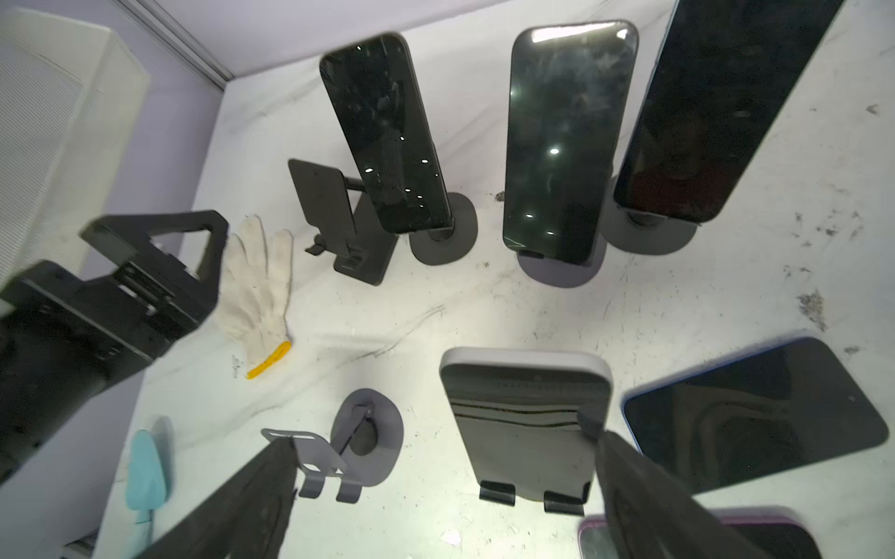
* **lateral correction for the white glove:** left
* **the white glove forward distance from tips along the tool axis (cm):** 29.9
